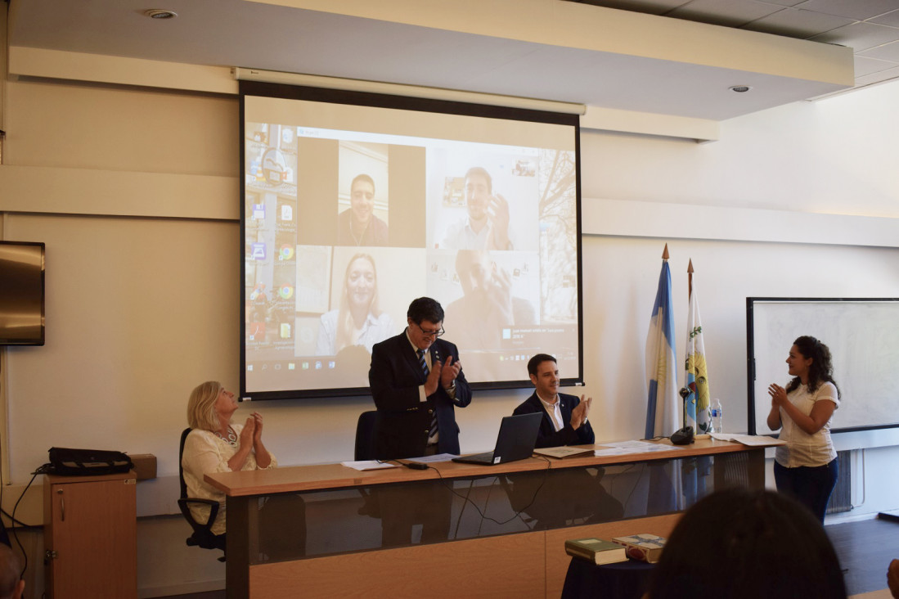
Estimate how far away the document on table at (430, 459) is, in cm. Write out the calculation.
Endpoints: (403, 459), (456, 455)
Actual span ≈ 26.0 cm
Span in pixels = sqrt((456 - 403)^2 + (459 - 455)^2) = 53 px
Focal length ≈ 790 px
Distance from the camera = focal length * actual span / span in pixels = 790 * 26.0 / 53 = 387.5 cm
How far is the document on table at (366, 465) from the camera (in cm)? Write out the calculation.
Endpoints: (345, 467), (396, 464)
Actual span ≈ 23.8 cm
Span in pixels = sqrt((396 - 345)^2 + (467 - 464)^2) = 51 px
Distance from the camera = focal length * actual span / span in pixels = 790 * 23.8 / 51 = 368.7 cm
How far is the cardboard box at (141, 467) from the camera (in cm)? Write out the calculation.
Endpoints: (143, 453), (143, 481)
Actual span ≈ 16.4 cm
Span in pixels = 481 - 453 = 28 px
Distance from the camera = focal length * actual span / span in pixels = 790 * 16.4 / 28 = 462.7 cm
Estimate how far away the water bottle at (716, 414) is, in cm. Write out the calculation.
Endpoints: (716, 399), (716, 433)
Actual span ≈ 25.0 cm
Span in pixels = 433 - 399 = 34 px
Distance from the camera = focal length * actual span / span in pixels = 790 * 25.0 / 34 = 580.9 cm
